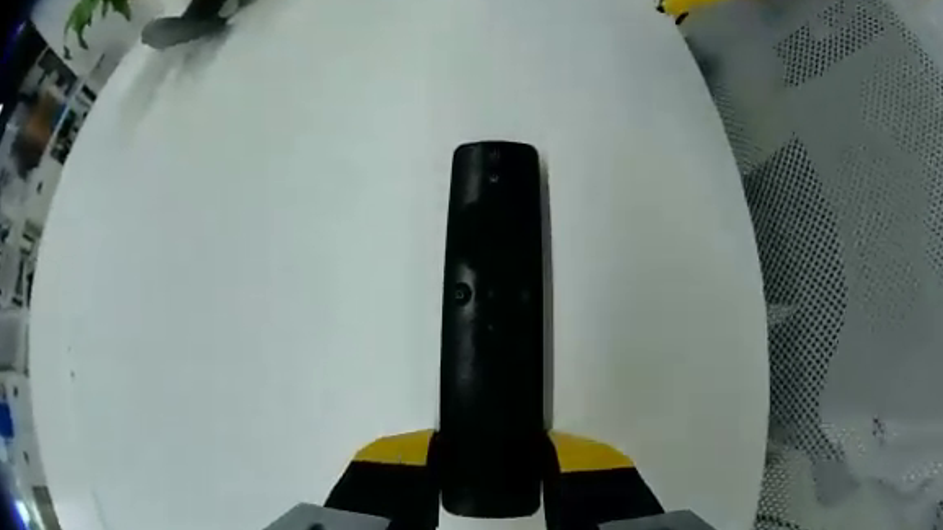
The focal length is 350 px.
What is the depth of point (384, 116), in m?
0.169
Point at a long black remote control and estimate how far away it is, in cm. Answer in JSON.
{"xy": [491, 346], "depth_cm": 11.4}
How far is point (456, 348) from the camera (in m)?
0.115
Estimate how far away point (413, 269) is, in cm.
14.5
